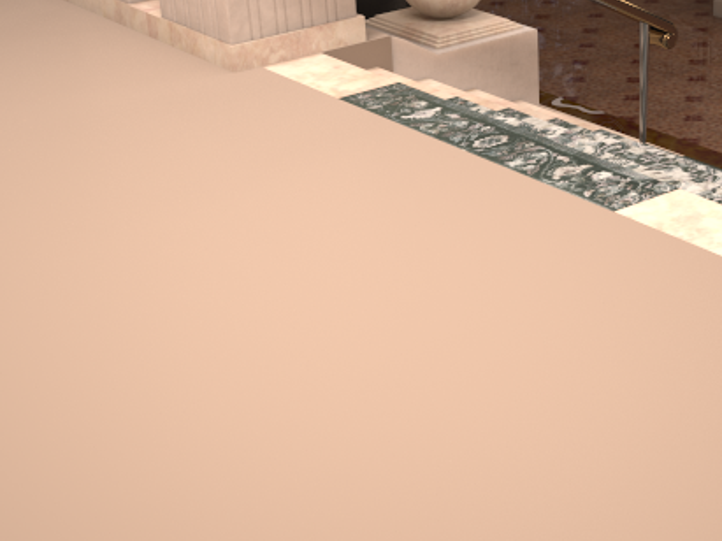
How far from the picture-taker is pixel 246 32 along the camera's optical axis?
7.33m

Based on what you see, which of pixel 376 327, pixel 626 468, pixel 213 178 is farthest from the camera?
pixel 213 178

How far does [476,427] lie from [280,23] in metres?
3.68

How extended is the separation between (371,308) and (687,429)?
4.00 feet

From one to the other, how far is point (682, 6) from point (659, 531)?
8524mm

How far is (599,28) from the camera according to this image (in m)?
11.1

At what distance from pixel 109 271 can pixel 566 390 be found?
1.77 metres

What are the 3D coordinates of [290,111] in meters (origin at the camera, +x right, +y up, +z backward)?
(-0.30, 0.68, -6.76)

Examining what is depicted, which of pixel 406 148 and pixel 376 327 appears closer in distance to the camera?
pixel 376 327

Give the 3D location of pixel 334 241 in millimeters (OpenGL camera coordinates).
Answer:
(-87, 99, -5420)

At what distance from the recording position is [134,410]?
4418 mm

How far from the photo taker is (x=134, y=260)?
5.39 meters

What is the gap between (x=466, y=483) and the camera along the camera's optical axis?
3920 millimetres

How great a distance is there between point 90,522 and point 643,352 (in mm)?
1660

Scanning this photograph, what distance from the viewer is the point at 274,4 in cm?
738

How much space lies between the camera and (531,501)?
3.82 meters

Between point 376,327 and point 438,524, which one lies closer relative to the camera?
point 438,524

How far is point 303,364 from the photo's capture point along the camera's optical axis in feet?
15.1

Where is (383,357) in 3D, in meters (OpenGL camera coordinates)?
(0.07, -0.26, -4.59)

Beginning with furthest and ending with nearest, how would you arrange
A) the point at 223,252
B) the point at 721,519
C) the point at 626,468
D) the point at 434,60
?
the point at 434,60 → the point at 223,252 → the point at 626,468 → the point at 721,519

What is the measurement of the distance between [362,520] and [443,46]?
462cm

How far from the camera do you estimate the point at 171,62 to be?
7555 mm
